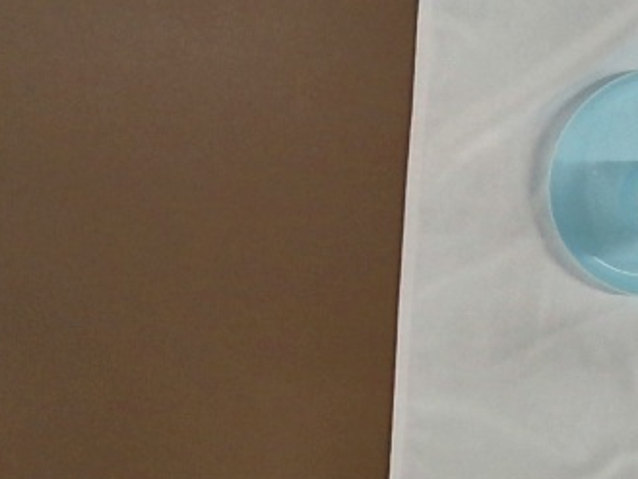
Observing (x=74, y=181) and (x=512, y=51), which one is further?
(x=74, y=181)

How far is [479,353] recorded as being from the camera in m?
0.631

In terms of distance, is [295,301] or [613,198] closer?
[613,198]

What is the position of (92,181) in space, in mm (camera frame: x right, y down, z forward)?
(-187, -48, 643)

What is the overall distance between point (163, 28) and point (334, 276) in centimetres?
24.3

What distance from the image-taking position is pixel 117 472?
27.09 inches

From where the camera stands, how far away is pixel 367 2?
0.593 meters

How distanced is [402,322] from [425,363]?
0.041m

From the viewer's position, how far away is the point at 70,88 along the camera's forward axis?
24.88 inches

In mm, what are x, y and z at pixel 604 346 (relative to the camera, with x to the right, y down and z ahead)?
(242, 91, 618)

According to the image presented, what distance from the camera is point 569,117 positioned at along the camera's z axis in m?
0.588

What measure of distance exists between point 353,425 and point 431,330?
0.360 feet

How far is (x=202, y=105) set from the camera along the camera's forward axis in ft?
2.040

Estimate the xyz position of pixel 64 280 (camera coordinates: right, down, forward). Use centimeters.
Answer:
(-21.5, 3.5, 66.1)

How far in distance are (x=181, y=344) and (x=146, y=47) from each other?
0.249 m

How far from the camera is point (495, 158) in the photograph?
1.971ft

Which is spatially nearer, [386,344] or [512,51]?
[512,51]

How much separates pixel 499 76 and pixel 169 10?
26.8 centimetres

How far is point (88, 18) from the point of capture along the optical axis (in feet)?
2.037

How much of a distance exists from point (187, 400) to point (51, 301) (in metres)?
0.144

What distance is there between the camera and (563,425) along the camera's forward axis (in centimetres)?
63.4
